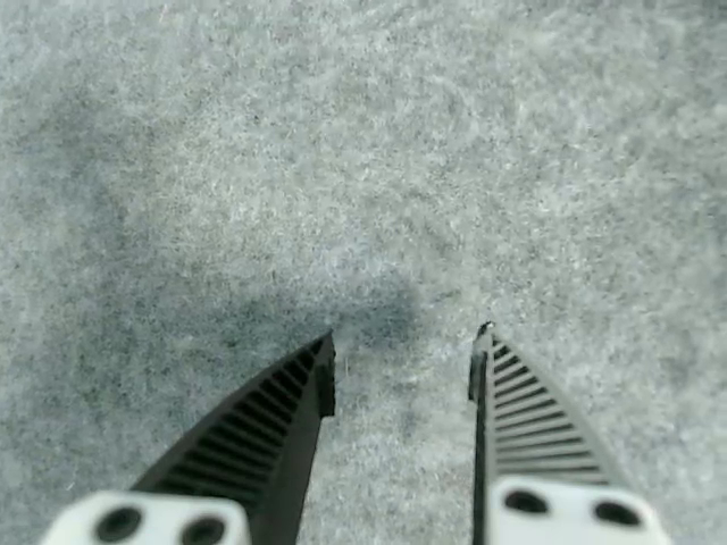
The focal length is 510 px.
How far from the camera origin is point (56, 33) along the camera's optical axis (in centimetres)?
17.9

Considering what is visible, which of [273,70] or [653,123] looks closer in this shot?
[653,123]

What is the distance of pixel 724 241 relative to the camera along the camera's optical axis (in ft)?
0.44

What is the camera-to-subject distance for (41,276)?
0.18m

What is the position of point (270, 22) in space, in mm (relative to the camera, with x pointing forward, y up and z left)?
(164, 80, 29)

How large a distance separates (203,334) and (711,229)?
148 millimetres

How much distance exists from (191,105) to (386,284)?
3.43 inches

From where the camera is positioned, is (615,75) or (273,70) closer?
(615,75)

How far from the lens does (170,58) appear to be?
170 millimetres

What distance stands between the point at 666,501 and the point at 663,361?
3.7 centimetres

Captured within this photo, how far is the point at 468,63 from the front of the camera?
0.15m

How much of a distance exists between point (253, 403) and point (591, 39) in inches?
5.20

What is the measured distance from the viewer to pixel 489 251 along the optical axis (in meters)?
0.15

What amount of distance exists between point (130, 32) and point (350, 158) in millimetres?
90

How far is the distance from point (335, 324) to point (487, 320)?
4.5cm

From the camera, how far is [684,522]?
134 millimetres

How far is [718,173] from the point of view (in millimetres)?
136

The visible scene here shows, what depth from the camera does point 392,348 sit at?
0.15 m

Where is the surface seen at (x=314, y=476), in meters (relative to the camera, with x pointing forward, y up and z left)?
(0.154, -0.061, 0.015)

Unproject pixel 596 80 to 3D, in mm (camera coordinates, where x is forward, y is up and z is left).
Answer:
(143, 54, -65)

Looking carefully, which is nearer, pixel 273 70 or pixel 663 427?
pixel 663 427
